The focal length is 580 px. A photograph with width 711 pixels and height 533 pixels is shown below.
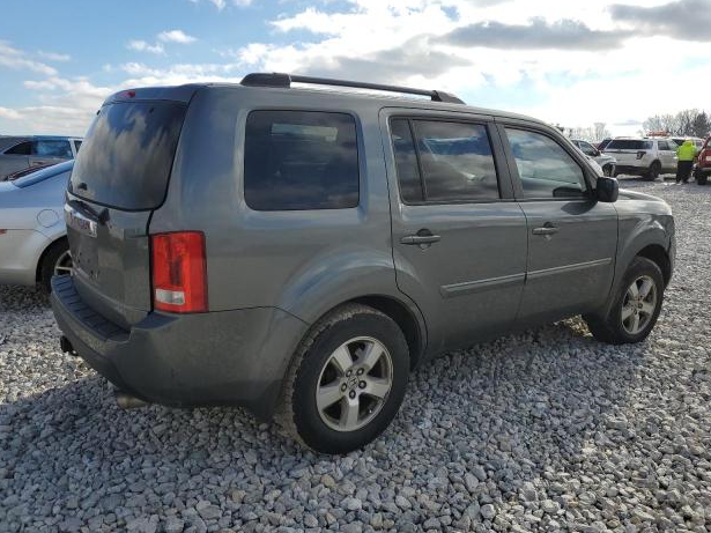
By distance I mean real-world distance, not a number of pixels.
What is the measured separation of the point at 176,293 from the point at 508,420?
207 centimetres

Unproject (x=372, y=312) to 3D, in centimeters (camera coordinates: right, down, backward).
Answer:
(9, 23, -293)

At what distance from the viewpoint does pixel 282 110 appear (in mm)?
2668

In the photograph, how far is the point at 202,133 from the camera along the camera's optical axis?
2439 mm

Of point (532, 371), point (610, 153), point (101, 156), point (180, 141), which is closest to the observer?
point (180, 141)

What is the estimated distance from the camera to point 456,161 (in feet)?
10.9

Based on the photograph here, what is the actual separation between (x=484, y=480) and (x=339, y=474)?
710 mm

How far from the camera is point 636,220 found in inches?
173

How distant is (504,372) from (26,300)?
4.65 meters

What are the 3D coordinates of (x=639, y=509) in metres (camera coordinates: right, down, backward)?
(1.29, 1.10, -2.64)

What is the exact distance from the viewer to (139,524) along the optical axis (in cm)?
248

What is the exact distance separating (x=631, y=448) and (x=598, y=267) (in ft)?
4.64

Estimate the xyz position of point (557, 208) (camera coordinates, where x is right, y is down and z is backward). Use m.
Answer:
(1.33, -0.38, -3.81)

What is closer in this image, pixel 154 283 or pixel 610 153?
pixel 154 283

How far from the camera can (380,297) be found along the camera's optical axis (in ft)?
9.87

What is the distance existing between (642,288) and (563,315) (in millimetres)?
959

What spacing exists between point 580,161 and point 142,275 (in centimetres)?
304

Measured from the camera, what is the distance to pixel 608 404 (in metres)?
3.63

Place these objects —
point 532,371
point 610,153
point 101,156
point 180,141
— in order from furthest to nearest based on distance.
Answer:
point 610,153 → point 532,371 → point 101,156 → point 180,141

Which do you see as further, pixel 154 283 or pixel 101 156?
pixel 101 156

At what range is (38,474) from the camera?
2844mm

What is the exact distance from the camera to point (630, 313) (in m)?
4.56
